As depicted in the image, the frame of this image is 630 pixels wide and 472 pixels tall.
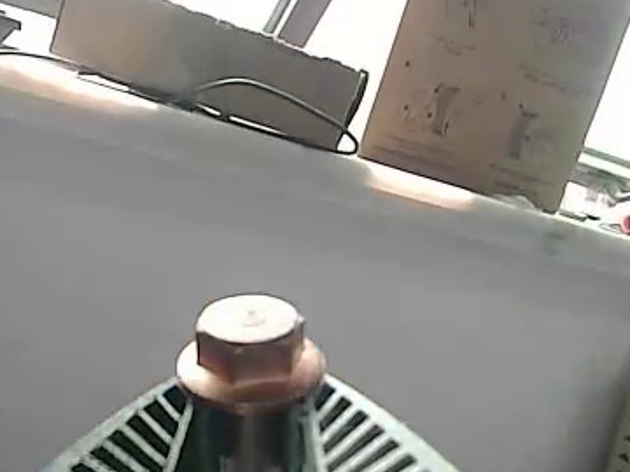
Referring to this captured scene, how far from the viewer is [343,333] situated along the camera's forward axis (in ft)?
1.85

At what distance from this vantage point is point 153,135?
47.0cm

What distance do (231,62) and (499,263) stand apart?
0.25m

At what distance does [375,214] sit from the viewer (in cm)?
54.5

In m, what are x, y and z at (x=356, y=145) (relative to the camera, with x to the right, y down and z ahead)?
(0.028, -0.062, 0.551)

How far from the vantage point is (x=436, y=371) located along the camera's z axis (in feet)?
1.99

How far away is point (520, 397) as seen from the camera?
0.65 meters

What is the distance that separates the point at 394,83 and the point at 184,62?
0.520 feet

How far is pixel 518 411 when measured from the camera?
2.135 ft

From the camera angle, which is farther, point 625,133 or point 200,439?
point 625,133

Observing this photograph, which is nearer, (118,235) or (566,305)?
(118,235)

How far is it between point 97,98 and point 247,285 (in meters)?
0.16

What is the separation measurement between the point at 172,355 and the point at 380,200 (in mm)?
173

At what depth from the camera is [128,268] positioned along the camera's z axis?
0.49m

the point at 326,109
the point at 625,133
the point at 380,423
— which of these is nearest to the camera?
the point at 380,423

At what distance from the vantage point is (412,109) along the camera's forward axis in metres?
0.58

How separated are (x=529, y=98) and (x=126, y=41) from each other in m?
0.30

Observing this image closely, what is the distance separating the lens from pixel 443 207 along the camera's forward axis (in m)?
0.55

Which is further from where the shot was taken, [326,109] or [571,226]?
[571,226]

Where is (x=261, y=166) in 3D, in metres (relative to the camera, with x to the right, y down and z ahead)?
(-0.034, -0.044, 0.499)

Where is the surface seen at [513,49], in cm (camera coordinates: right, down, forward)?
(14.4, -13.6, 59.5)

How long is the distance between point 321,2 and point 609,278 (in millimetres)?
355

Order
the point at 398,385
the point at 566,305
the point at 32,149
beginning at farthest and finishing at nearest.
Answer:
the point at 566,305 > the point at 398,385 > the point at 32,149
